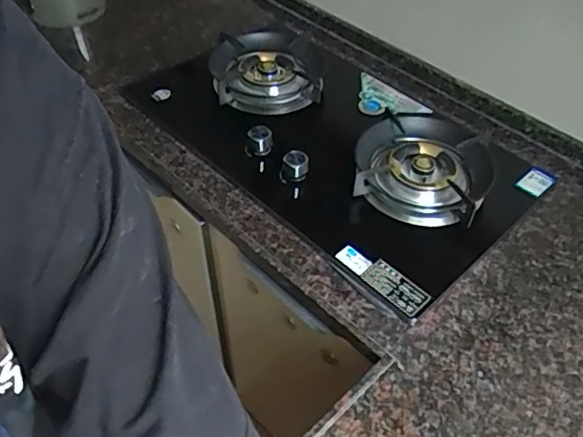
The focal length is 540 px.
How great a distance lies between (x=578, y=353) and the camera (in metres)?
0.726

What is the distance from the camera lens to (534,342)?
2.422 ft

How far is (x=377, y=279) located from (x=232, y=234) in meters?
0.252

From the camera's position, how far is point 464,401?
679 mm

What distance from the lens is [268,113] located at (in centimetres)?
107.2

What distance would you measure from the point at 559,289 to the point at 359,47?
712 mm

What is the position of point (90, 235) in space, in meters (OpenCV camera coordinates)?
(-0.085, 0.007, 0.232)

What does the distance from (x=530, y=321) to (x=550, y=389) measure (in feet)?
0.336

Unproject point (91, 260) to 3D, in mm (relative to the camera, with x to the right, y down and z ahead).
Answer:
(-86, 18, 236)

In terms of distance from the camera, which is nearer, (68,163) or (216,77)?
(68,163)

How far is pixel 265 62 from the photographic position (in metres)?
1.118

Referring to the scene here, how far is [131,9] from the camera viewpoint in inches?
55.65

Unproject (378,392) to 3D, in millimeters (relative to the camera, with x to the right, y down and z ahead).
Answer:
(113, 224, 688)

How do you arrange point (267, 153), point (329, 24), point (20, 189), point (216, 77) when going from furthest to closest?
point (329, 24)
point (216, 77)
point (267, 153)
point (20, 189)

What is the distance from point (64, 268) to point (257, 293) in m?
0.719

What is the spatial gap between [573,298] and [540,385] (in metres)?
0.169

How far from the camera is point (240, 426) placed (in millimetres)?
280

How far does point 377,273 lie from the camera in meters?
0.787

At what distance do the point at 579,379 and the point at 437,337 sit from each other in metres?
0.192

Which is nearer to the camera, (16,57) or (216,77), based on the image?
(16,57)

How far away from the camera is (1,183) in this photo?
0.670 ft

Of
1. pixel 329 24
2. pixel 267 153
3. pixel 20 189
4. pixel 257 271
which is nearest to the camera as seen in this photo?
pixel 20 189

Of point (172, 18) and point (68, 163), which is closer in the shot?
point (68, 163)
